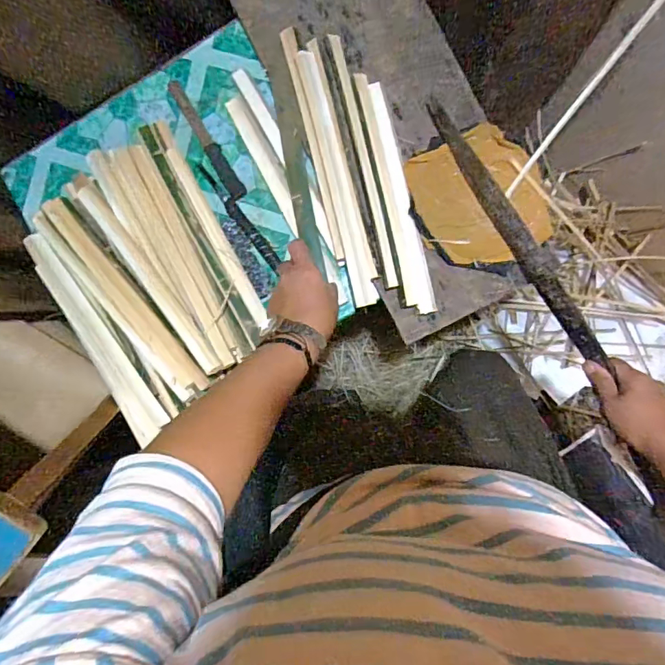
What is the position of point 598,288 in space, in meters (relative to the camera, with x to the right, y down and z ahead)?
(0.452, -0.074, 0.797)

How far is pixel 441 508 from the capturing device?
0.926 ft

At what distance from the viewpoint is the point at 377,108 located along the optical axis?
0.57 meters

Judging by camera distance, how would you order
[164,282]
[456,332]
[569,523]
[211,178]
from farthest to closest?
[456,332], [211,178], [164,282], [569,523]

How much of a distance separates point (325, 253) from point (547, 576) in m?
0.45

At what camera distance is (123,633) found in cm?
20.9

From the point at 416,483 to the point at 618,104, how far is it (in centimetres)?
64.5

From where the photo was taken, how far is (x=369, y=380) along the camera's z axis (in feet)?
3.28

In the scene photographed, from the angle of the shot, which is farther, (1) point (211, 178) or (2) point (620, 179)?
(2) point (620, 179)

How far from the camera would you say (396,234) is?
0.56 meters

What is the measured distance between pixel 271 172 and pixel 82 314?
0.30 metres

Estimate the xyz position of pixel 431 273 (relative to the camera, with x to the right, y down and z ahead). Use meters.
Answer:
(0.122, -0.072, 0.578)

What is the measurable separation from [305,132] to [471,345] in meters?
0.53

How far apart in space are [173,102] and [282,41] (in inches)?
6.51

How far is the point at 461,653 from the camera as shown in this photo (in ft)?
0.58

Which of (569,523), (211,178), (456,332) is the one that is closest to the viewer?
(569,523)

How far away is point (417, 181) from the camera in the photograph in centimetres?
57.5

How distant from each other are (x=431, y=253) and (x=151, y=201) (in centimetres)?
35.0

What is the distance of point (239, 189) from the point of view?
614 millimetres

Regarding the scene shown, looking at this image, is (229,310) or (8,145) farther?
(8,145)

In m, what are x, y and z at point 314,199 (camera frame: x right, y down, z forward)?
(-0.023, -0.167, 0.587)

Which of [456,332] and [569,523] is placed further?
[456,332]

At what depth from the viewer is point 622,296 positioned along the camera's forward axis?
810 millimetres
